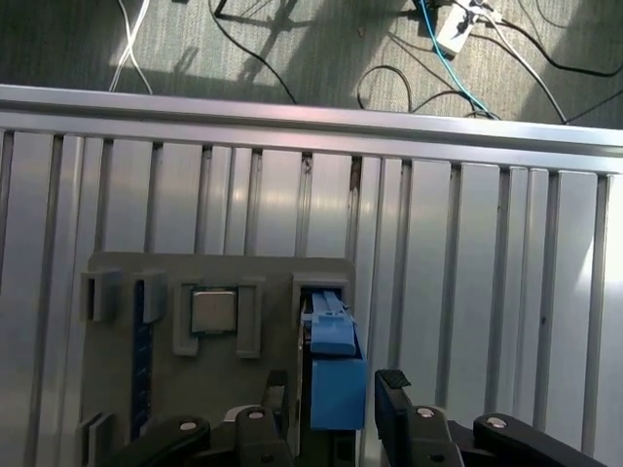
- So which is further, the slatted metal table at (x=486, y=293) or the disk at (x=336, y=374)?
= slatted metal table
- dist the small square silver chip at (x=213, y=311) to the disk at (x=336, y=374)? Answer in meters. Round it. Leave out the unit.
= 0.16
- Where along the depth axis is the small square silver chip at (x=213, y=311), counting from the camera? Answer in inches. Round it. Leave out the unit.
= 11
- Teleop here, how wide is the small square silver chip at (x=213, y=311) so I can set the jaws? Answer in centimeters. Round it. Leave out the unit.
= 3
